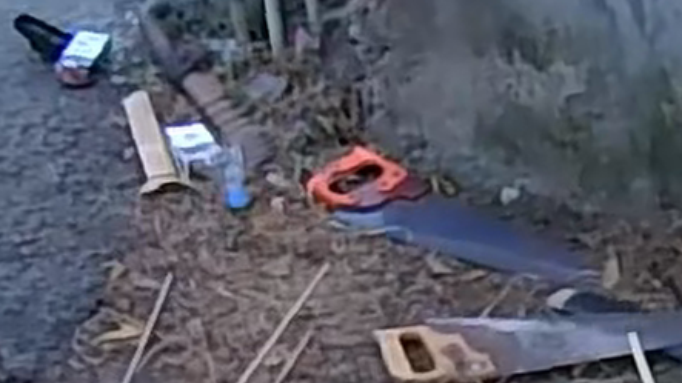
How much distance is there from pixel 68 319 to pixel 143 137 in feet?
1.248

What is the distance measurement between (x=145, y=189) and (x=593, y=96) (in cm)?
68.0

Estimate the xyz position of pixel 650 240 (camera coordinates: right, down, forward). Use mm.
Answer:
(427, 68, 1652)

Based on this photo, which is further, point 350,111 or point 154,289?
point 350,111

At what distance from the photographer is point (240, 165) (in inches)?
73.51

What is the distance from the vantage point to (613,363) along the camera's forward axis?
1.538 meters

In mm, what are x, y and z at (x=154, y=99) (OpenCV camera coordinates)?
(-309, -153, 2030)

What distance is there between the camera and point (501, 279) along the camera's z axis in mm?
1669

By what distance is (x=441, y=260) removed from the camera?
67.58 inches

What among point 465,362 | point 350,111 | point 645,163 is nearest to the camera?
point 465,362

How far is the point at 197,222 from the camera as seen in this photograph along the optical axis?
1788 mm

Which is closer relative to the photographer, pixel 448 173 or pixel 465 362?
pixel 465 362

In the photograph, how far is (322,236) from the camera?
177.4cm

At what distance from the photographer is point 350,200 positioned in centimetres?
182.9

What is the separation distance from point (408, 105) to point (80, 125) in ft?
1.742

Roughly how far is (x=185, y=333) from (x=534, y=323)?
0.468 meters

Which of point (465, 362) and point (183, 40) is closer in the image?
point (465, 362)

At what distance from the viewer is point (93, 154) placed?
6.253 ft

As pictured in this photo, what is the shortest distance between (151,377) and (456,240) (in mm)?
482

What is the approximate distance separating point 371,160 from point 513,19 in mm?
316

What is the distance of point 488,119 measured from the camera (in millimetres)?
1842

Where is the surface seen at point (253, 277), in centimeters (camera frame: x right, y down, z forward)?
(-12.3, 12.2, 170.4)

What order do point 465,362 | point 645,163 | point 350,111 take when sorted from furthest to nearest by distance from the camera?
point 350,111, point 645,163, point 465,362
